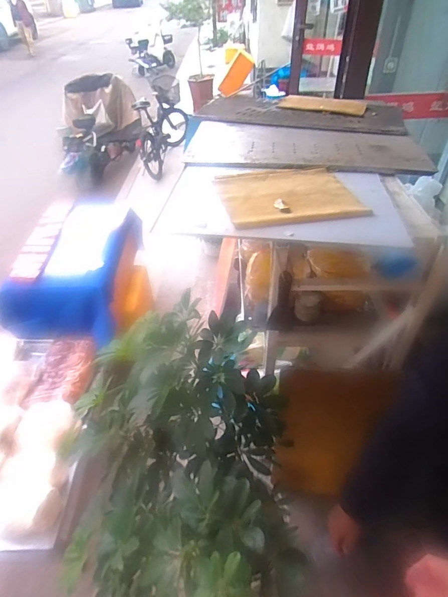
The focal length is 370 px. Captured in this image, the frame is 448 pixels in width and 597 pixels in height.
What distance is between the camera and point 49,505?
3.926 ft

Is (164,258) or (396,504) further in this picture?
(164,258)

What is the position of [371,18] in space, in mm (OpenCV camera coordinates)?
(604, -1151, 1500)

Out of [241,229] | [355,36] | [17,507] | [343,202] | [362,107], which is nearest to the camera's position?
[241,229]

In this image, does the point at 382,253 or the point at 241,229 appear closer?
the point at 241,229

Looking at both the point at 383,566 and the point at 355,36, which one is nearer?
the point at 383,566

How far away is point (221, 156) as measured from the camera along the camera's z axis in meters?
1.15

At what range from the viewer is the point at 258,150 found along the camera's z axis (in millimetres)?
1183

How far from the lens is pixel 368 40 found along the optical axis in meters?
1.56

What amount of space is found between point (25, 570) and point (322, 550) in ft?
3.75

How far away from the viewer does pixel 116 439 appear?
3.016ft

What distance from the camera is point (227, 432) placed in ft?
2.81

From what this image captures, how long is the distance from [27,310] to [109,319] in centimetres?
38.6

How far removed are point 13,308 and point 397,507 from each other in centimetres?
172.9

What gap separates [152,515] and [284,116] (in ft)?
4.68

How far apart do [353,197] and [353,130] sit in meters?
0.51

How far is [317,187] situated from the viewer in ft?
3.27

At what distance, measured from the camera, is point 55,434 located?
140.3 centimetres

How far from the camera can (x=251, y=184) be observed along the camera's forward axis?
1016 millimetres

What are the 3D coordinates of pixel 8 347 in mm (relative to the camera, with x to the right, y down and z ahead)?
(-1012, 232, 1718)

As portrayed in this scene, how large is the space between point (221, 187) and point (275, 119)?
0.64m

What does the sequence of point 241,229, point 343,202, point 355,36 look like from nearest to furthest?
point 241,229 < point 343,202 < point 355,36

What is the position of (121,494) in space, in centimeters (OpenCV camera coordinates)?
(-22.6, 43.0, 80.0)
